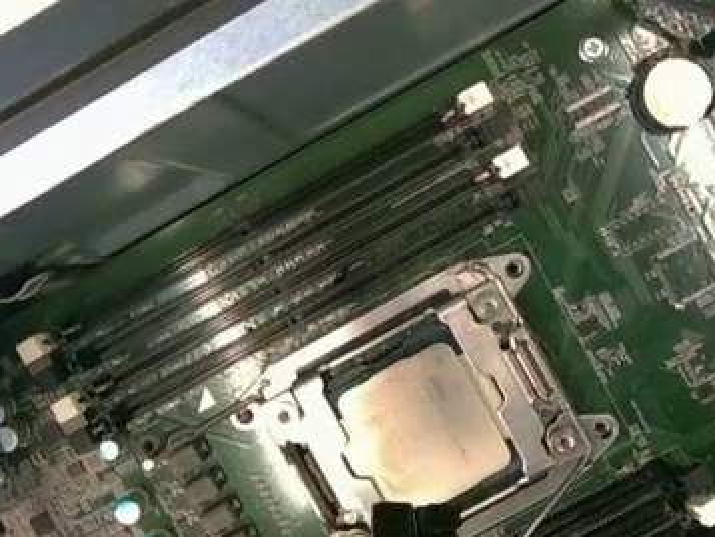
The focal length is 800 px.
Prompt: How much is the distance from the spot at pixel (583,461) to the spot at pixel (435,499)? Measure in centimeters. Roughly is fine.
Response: About 5 cm

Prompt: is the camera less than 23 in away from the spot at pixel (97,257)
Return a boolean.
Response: True

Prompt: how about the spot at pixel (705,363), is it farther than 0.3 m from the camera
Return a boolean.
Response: False

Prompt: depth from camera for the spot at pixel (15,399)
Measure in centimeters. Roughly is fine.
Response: About 25 cm

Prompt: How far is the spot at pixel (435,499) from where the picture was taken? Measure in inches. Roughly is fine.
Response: About 9 in

